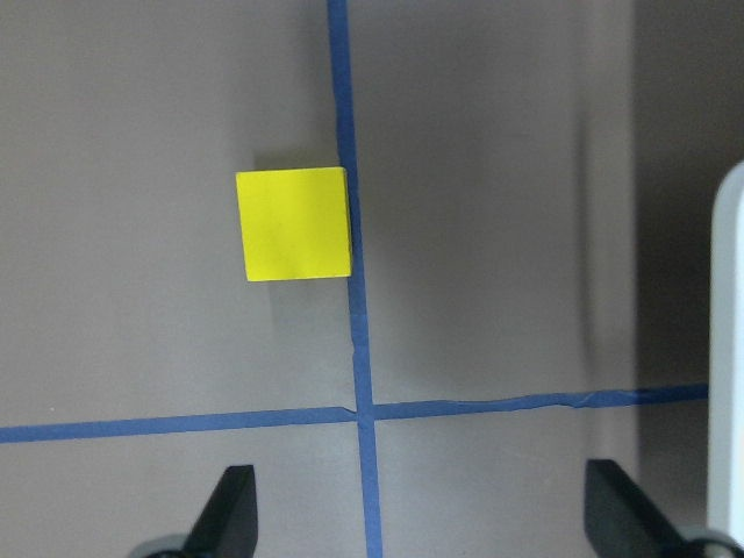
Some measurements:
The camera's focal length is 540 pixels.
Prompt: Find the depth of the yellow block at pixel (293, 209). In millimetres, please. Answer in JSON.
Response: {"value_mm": 249}

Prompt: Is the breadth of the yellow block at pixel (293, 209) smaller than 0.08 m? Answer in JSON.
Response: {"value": true}

